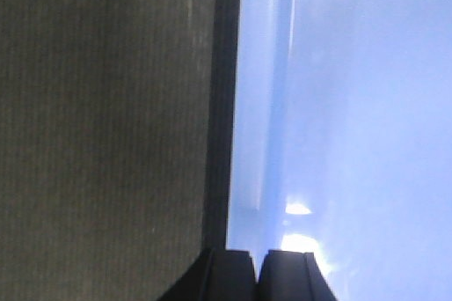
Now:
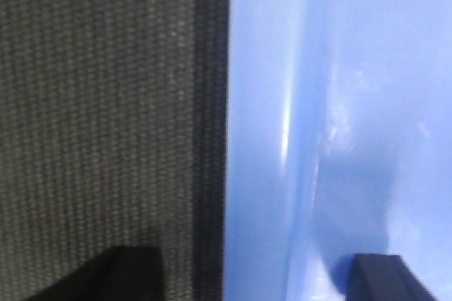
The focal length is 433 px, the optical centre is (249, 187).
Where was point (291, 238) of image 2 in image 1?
[271, 162]
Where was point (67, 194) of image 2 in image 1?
[127, 137]
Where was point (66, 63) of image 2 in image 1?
[136, 57]
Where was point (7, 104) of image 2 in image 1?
[97, 79]
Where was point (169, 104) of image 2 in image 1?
[195, 82]
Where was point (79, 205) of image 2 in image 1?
[134, 145]
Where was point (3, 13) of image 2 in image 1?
[102, 27]
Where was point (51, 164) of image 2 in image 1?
[119, 117]
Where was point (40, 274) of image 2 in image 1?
[103, 194]
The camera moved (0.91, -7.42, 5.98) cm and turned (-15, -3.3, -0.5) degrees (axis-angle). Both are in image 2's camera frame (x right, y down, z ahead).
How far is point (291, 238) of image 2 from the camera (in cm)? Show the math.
In image 1: (271, 162)
Lens distortion: small
Without the rotation = (271, 162) rotated by (15, 3.3, 0.5) degrees = (299, 44)
Parallax in y = 44 − 238 = -194 px
Pixels from centre = 44 − 187 = -143 px
Depth = (focal length × move down − pixels from centre × move ahead) ÷ parallax = (433 × (-7.42) − (-143) × 5.98) ÷ (-194) = (-3212.86 − (-855.14)) ÷ (-194) = -2357.72 ÷ (-194) = 12.2 cm
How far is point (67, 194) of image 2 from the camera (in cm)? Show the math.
In image 1: (127, 137)
Lens distortion: small
Without the rotation = (127, 137) rotated by (15, 3.3, 0.5) degrees = (147, 16)
Parallax in y = 16 − 194 = -178 px
Pixels from centre = 16 − 187 = -171 px
Depth = (focal length × move down − pixels from centre × move ahead) ÷ parallax = (433 × (-7.42) − (-171) × 5.98) ÷ (-178) = (-3212.86 − (-1022.58)) ÷ (-178) = -2190.28 ÷ (-178) = 12.3 cm
